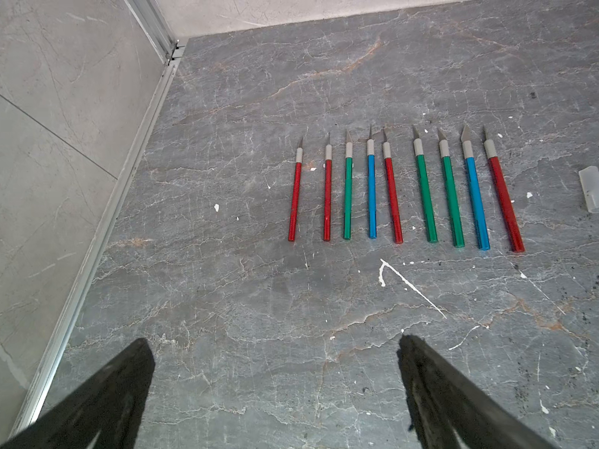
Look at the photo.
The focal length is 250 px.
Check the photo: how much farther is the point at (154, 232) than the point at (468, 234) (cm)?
4.8
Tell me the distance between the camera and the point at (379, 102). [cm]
33.2
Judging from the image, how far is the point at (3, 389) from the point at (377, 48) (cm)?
64.0
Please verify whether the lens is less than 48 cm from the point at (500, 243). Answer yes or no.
yes
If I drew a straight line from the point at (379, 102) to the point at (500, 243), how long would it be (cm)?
20.1
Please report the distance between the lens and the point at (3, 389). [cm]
28.0
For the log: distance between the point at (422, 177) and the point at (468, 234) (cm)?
6.8
